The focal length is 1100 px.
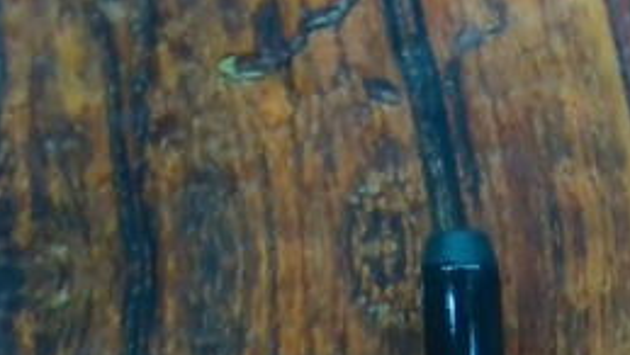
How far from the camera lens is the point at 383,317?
293mm

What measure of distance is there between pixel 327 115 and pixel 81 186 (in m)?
0.07

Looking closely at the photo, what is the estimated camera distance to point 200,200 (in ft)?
0.99

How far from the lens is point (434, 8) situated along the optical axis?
30.3 cm

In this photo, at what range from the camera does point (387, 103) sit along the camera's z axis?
0.30 m

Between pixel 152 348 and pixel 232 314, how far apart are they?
0.071ft

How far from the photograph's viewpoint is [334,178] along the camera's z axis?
29.9 cm

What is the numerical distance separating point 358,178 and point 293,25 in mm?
46

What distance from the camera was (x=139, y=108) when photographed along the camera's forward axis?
0.31 metres

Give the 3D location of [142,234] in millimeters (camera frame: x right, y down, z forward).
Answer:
(-45, 15, 301)

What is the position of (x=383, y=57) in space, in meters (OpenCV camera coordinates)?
(0.018, -0.033, 0.302)

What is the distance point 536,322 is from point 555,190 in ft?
0.12

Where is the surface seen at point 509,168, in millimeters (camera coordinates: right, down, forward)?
(53, -2, 295)

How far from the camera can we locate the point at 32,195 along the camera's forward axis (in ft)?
1.00

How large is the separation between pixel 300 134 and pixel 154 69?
0.04 m

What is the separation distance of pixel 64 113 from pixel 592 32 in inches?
5.70

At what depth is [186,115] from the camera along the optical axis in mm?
304

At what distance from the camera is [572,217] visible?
0.29m
